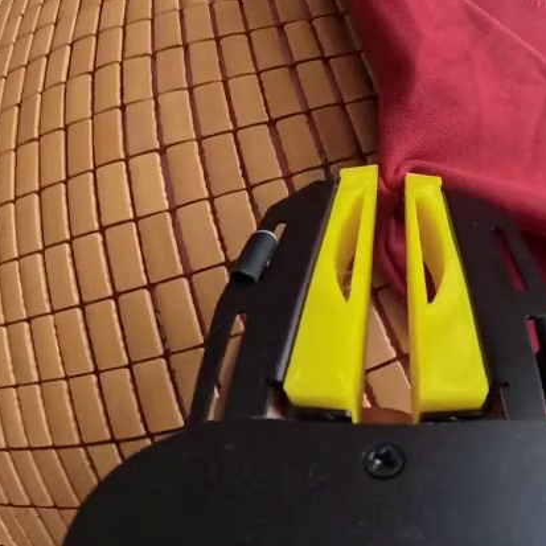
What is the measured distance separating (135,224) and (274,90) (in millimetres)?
120

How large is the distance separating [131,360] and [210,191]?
107 millimetres

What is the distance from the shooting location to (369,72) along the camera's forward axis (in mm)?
217

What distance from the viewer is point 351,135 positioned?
213 millimetres

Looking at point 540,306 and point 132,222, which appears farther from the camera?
point 132,222

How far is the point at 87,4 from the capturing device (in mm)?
259

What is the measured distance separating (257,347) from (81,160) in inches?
8.47

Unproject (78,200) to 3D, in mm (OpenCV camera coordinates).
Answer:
(-127, -38, 229)

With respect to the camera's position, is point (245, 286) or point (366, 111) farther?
point (366, 111)

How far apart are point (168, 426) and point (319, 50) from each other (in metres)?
0.250

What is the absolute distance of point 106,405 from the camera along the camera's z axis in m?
0.210

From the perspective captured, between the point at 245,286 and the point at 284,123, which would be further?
the point at 284,123

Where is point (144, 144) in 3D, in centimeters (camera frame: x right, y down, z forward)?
(-8.5, -7.5, 22.8)

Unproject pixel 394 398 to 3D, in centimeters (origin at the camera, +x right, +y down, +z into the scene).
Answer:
(5.9, 6.8, 18.8)

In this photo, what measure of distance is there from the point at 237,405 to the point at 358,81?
0.217m

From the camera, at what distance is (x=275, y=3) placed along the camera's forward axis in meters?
0.234

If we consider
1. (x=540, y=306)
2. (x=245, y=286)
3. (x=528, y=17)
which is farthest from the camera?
(x=528, y=17)

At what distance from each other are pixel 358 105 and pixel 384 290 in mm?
118

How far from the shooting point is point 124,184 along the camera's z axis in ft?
0.740

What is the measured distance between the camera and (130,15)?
24.9 cm

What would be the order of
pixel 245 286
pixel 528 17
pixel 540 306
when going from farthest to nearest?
pixel 528 17 > pixel 245 286 > pixel 540 306

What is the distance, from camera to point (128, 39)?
0.800 ft

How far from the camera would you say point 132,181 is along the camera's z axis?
225 millimetres
